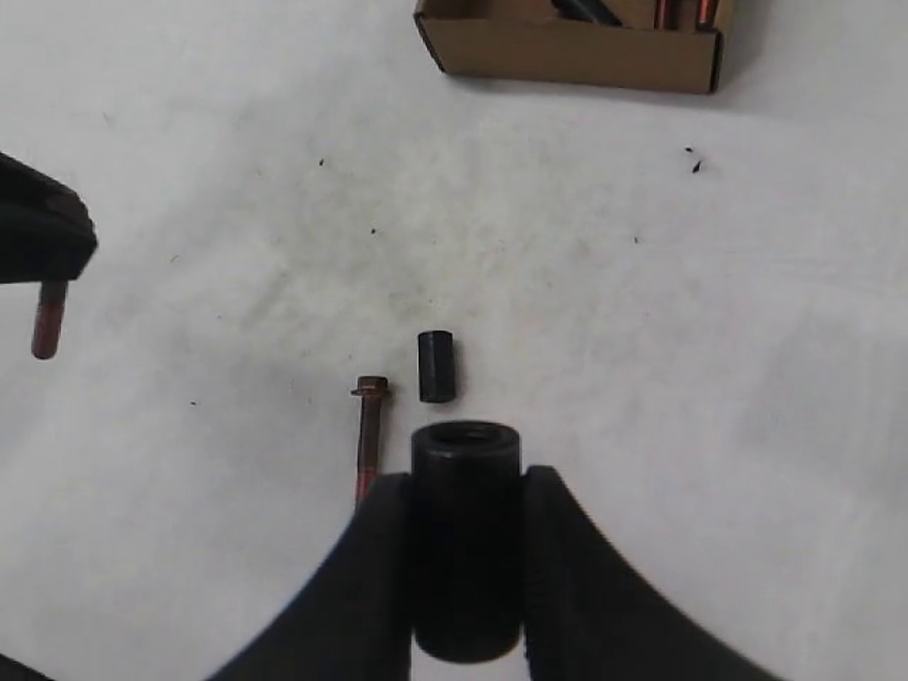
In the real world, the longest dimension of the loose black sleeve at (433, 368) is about 4cm.
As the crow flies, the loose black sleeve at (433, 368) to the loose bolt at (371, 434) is 5cm.
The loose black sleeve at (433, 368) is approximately 2cm in width.
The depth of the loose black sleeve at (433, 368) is 35cm.
